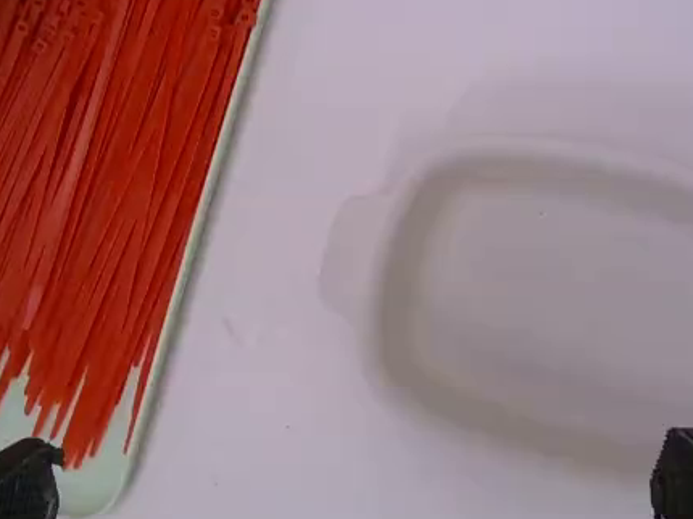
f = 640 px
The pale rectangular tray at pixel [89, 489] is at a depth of 36.0cm.
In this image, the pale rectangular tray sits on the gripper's left.
